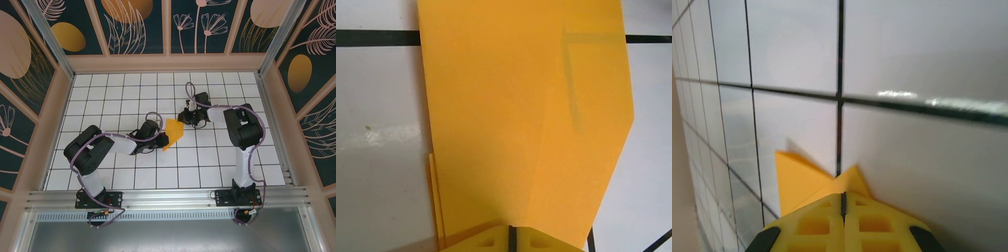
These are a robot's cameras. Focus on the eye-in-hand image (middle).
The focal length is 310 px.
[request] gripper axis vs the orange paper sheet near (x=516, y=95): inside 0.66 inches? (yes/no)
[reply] no
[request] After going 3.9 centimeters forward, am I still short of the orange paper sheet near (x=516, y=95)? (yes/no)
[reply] no
